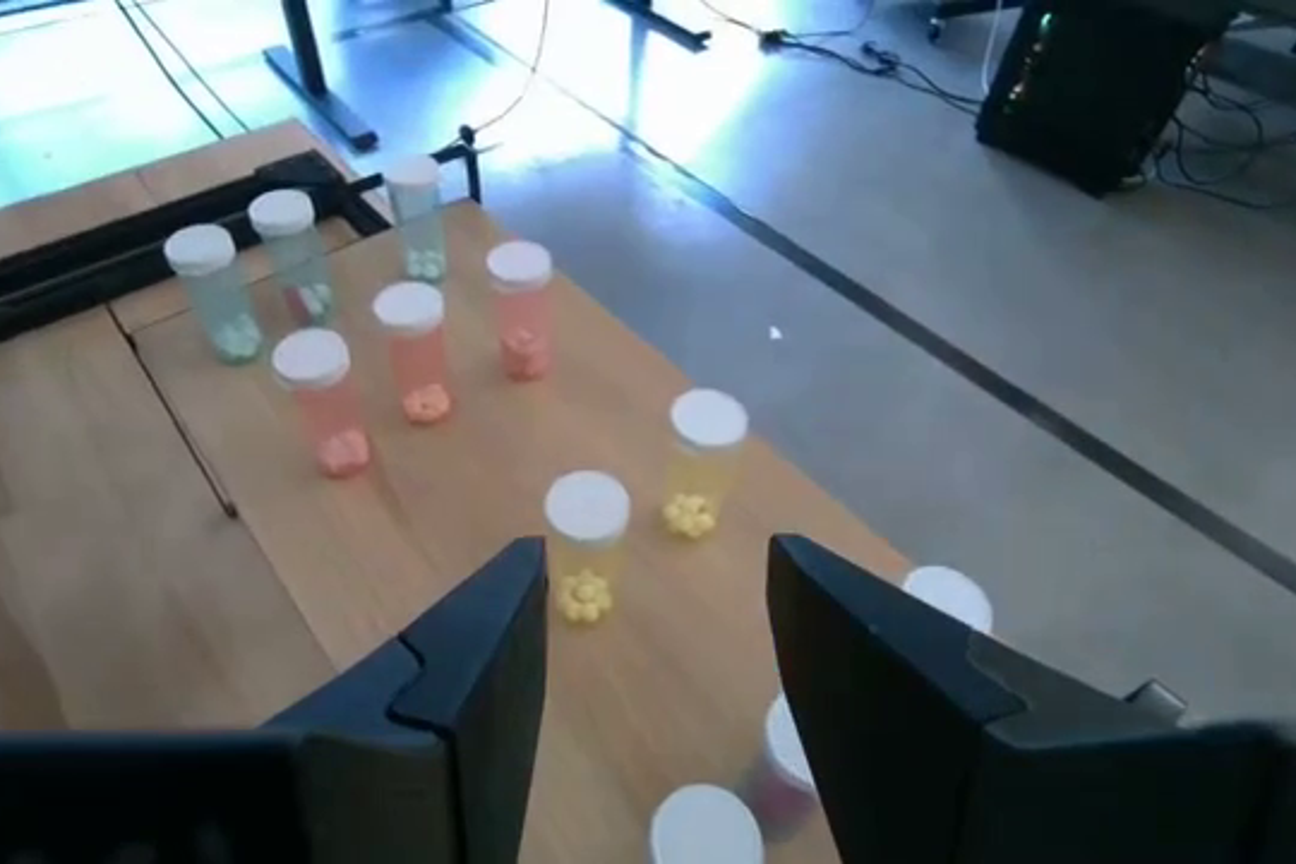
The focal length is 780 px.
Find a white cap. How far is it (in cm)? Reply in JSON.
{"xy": [706, 831], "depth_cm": 18.2}
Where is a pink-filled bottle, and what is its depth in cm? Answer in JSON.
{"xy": [310, 358], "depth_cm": 28.2}
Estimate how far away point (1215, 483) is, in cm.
164.1
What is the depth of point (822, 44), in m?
3.026
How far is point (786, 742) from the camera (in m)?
0.195
